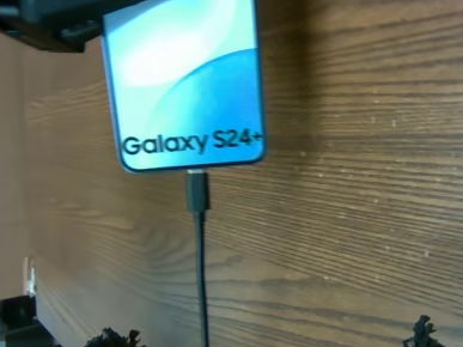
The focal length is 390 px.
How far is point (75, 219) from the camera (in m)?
0.569
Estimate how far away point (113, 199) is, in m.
0.469
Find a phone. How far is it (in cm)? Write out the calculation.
Location: (180, 42)
Endpoints: (109, 88), (260, 77)
Apparent size = √((260 - 109)² + (88 - 77)²) = 151 px
Actual size ≈ 7.5 cm
Depth = focal length · actual size / apparent size = 390 · 7.5 / 151 = 19.4 cm
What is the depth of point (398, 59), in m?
0.201
